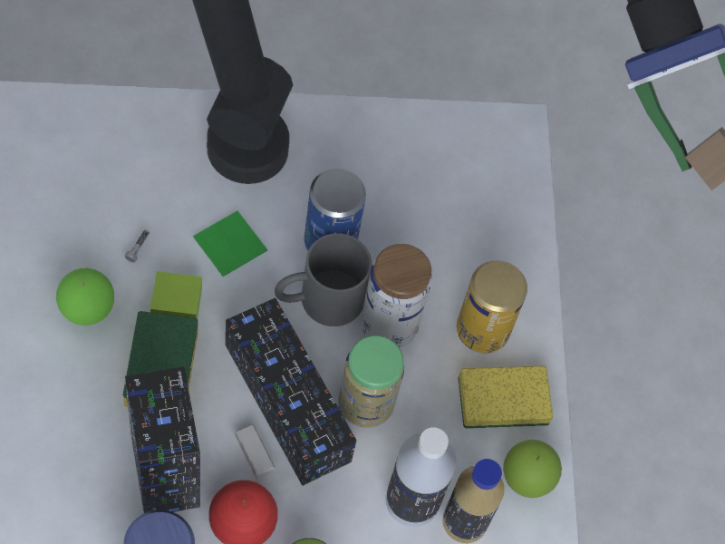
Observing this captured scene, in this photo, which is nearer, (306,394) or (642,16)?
(642,16)

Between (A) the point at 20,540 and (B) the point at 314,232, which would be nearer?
(A) the point at 20,540

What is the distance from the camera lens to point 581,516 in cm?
252.0

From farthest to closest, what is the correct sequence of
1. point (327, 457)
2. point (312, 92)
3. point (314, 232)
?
point (312, 92) → point (314, 232) → point (327, 457)

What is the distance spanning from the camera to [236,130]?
1.911m

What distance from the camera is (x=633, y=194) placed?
2.800 meters

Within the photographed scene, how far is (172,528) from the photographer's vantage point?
66.16 inches

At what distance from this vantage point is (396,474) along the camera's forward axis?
5.694 feet

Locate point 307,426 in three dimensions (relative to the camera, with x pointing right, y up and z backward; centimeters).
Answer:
(-6.1, -17.2, -178.8)

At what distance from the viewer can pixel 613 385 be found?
2.628 m

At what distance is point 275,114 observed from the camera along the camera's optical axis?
6.271 ft

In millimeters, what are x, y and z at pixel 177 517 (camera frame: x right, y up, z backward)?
(-195, -258, -1686)

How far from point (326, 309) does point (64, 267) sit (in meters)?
0.323

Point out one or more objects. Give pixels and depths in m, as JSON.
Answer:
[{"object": "block", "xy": [177, 295], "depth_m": 1.892}, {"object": "mug", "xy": [334, 271], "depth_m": 1.955}]

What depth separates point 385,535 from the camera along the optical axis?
5.947ft

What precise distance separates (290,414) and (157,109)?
1.573ft

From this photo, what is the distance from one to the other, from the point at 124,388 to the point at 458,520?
40.7 cm

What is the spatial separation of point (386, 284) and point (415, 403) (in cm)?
17.5
